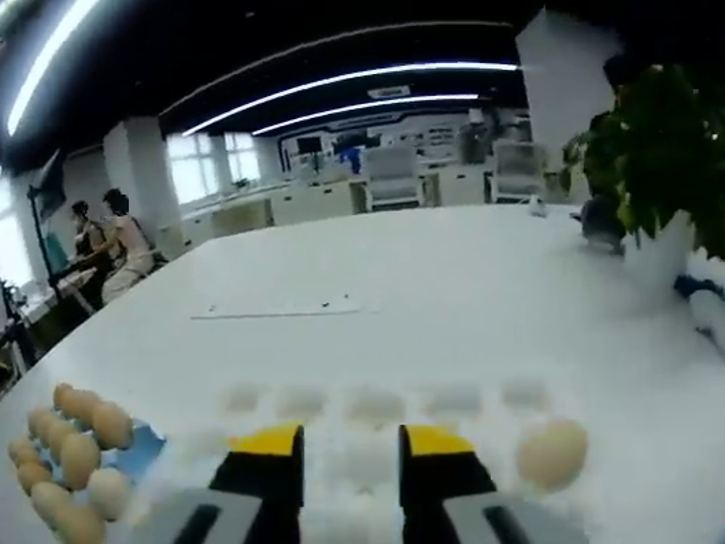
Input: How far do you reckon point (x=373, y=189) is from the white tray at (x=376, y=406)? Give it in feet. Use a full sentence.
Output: Going straight from point (x=373, y=189) to the white tray at (x=376, y=406) covers 7.6 feet.
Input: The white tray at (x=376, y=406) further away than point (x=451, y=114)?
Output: No.
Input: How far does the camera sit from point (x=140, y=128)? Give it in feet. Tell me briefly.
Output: The z-distance from the camera to point (x=140, y=128) is 9.4 feet.
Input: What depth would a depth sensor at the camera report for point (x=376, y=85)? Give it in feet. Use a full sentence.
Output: The distance between the camera and point (x=376, y=85) comes out to 17.0 feet.
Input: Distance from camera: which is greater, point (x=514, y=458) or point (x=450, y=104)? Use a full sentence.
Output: Between point (x=450, y=104) and point (x=514, y=458), the one that lies farther from the camera is point (x=450, y=104).
